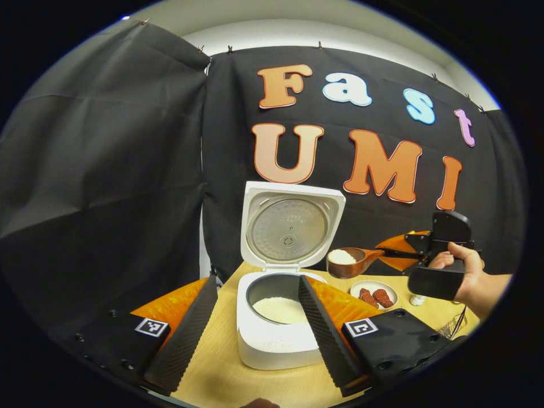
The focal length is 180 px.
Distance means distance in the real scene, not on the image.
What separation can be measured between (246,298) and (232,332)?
152 millimetres

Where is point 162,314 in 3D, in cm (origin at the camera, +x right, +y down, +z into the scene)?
(-6.3, 7.4, 7.3)

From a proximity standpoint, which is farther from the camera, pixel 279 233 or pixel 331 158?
pixel 331 158

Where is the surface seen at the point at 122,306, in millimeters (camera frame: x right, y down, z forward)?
(-565, 454, 405)

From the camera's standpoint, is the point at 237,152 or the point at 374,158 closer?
the point at 374,158

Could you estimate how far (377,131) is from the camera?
24.16 inches

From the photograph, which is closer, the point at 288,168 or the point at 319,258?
the point at 319,258

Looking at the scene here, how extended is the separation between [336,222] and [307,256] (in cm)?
13.5

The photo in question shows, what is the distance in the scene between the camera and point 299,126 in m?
0.718

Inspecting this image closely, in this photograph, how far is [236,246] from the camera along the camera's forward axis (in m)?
0.992

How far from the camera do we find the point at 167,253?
2.248 ft

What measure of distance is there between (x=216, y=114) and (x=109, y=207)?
71.5 centimetres

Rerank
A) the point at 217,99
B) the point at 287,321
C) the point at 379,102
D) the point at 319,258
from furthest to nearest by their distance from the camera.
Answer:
the point at 217,99 > the point at 379,102 > the point at 319,258 > the point at 287,321

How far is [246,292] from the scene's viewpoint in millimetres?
357

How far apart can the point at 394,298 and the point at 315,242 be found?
1.462 ft

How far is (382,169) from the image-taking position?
64.1cm

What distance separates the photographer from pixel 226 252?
101.3 centimetres

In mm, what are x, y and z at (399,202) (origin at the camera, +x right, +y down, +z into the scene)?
(551, -10, 642)

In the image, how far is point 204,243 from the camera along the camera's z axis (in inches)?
39.69

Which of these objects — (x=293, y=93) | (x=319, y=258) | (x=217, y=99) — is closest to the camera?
(x=319, y=258)

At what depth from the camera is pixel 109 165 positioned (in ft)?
1.240

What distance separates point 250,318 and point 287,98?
0.915 metres

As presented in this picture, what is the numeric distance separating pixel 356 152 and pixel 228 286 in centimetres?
76.2
